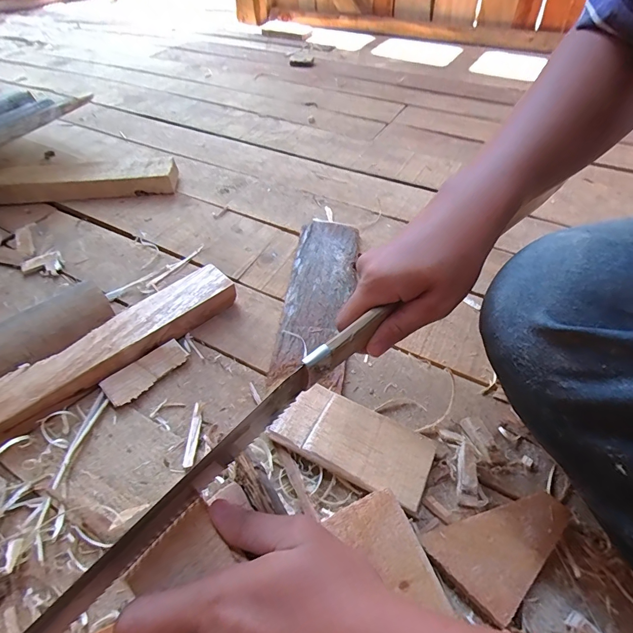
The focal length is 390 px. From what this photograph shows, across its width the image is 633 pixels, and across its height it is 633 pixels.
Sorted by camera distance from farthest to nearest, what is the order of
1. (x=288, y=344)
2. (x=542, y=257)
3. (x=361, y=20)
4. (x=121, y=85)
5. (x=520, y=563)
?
(x=361, y=20) → (x=121, y=85) → (x=288, y=344) → (x=520, y=563) → (x=542, y=257)

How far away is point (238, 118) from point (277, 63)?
30.5 centimetres

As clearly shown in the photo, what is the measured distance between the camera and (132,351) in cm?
37.4

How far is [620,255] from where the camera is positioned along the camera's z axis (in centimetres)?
20.4

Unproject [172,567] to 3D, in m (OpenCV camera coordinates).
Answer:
(-0.076, 0.132, 0.203)

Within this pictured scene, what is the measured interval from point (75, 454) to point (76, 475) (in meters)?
0.018

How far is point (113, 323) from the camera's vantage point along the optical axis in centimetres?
38.5

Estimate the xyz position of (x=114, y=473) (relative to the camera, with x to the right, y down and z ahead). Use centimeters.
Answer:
(-16.7, 13.0, 31.9)

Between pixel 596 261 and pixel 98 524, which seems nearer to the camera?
pixel 596 261

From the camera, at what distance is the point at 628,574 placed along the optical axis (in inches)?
10.41

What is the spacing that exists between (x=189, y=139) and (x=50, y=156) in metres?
0.242

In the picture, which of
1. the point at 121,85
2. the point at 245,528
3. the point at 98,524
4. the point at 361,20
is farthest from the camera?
the point at 361,20

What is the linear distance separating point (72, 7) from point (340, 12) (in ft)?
4.288

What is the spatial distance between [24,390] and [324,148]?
0.562 metres

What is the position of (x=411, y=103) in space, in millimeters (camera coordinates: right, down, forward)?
(192, -431, 783)

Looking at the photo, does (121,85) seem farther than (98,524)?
Yes

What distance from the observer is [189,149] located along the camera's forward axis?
2.233 ft

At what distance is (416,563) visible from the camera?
25.2cm

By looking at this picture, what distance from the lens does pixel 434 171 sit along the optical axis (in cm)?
62.2

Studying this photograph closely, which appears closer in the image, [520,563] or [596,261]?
[596,261]

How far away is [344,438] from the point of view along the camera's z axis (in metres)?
0.317

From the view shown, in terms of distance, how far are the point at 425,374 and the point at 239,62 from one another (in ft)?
3.159

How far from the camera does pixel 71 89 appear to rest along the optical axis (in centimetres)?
92.1
